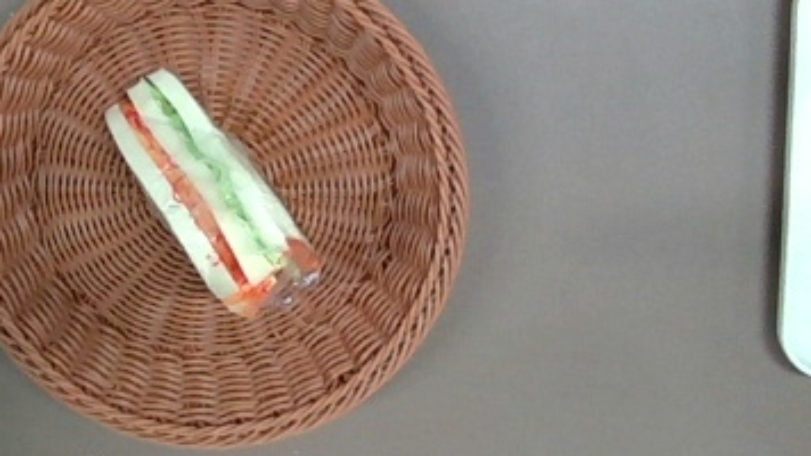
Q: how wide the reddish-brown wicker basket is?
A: Somewhere near 29.1 centimeters.
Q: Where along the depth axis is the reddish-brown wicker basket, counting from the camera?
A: 52.5 centimeters from the camera.
